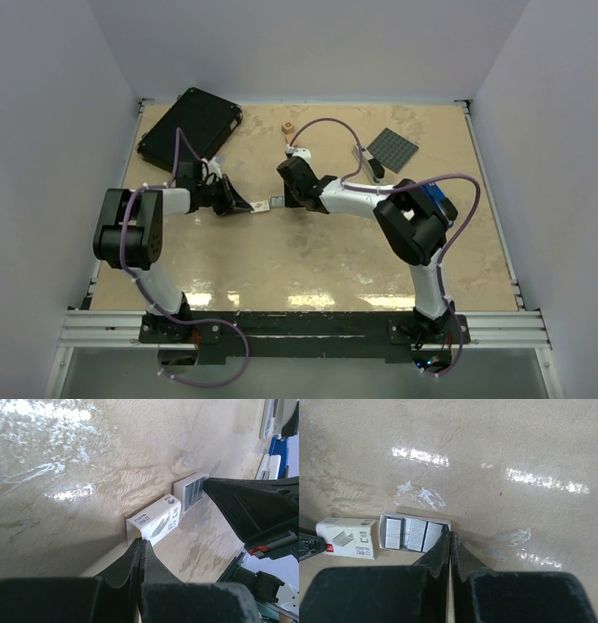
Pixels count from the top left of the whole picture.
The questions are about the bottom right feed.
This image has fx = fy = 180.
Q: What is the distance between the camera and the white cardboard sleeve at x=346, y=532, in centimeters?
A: 15.8 cm.
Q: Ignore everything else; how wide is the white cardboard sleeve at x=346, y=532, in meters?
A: 0.035 m.
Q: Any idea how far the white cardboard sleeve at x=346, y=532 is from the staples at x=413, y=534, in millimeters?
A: 60 mm.
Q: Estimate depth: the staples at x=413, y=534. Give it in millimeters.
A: 152 mm.
